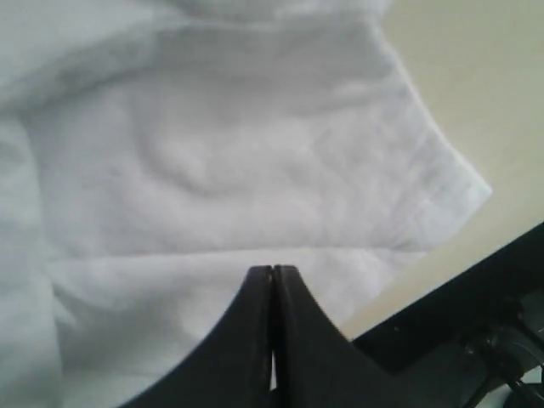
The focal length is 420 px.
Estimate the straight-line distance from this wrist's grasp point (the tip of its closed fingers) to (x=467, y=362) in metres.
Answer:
0.280

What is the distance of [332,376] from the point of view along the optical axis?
66 millimetres

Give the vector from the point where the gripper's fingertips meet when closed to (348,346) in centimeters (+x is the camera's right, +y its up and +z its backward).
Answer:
(1.2, 0.2, 4.3)

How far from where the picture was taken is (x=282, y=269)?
11.2 centimetres

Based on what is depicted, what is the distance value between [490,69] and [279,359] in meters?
0.112

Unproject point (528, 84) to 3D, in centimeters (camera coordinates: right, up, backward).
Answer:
(8.7, 3.4, -14.2)

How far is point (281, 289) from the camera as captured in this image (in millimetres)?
99

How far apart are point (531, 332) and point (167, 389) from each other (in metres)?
0.344

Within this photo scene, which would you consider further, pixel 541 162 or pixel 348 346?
pixel 541 162

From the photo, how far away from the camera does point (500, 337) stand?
0.320 metres

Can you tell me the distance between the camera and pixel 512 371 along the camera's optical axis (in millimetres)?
345

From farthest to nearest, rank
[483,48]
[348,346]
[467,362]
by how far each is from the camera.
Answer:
[467,362], [483,48], [348,346]

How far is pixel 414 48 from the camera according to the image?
0.129 metres

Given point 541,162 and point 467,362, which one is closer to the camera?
point 541,162

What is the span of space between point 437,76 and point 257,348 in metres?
0.104

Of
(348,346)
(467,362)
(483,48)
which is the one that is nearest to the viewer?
(348,346)

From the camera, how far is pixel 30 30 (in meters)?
0.100

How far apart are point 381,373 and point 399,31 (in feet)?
0.318

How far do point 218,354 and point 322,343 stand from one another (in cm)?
1.9

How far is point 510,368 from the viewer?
13.52 inches

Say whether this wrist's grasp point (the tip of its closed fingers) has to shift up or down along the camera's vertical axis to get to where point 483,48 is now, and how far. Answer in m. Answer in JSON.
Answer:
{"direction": "up", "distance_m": 0.075}

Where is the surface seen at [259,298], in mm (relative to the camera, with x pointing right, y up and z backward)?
(-2, -26, -94)

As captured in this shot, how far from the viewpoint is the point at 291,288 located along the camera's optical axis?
3.90 inches

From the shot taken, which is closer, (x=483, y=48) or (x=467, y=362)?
(x=483, y=48)

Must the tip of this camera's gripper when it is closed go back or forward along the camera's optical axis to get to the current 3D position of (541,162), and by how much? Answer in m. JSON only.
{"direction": "forward", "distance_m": 0.042}

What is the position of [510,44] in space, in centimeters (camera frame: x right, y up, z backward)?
(7.6, 4.5, -13.5)
